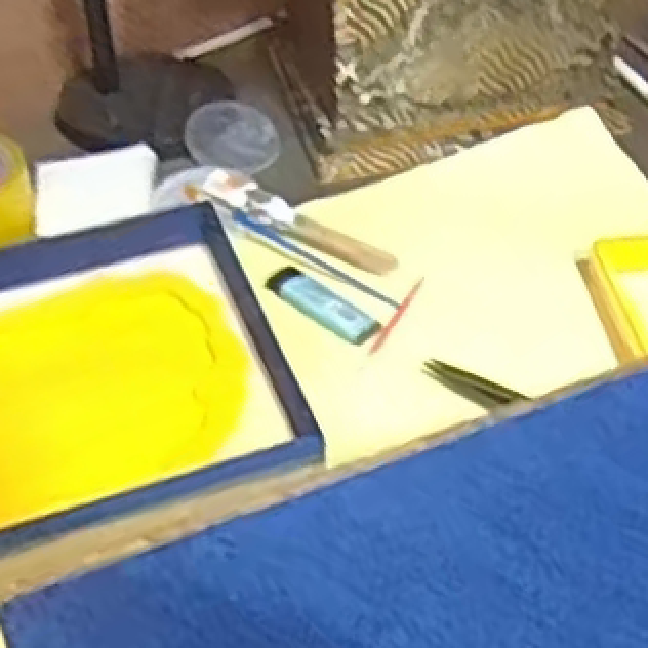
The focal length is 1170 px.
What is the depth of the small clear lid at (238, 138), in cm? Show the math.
Edges: (183, 139), (280, 139)
True span ~ 6.8 cm
Apparent span = 280 - 183 = 97 px
Distance from the camera = focal length * true span / apparent span = 1170 * 6.8 / 97 = 82.0 cm
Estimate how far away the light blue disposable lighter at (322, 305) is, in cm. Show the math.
Edges: (274, 273), (372, 337)
True span ~ 7.1 cm
Apparent span = sqrt((372 - 274)**2 + (337 - 273)**2) = 117 px
Distance from the camera = focal length * true span / apparent span = 1170 * 7.1 / 117 = 71.0 cm
